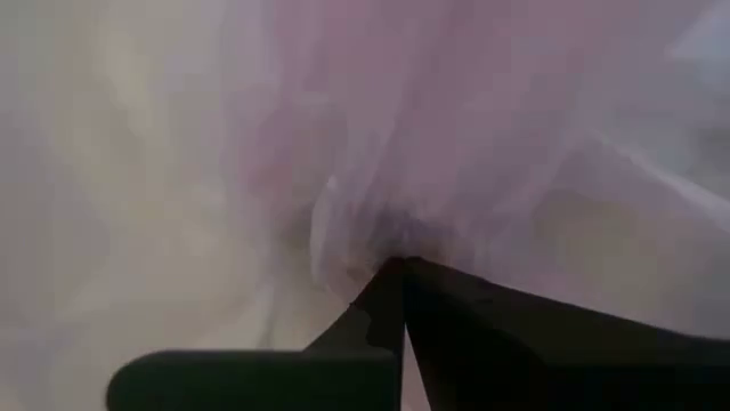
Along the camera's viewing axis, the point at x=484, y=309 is 0.063m out.
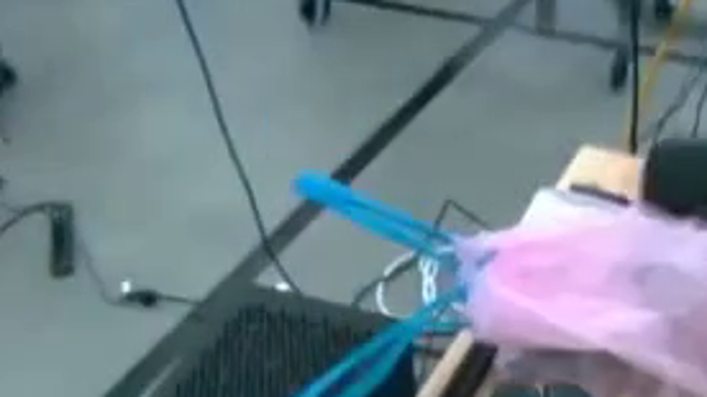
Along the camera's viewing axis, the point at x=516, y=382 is 0.667m out.
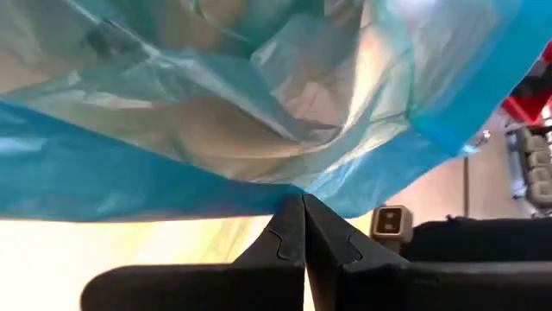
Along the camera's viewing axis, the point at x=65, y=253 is 0.222m out.
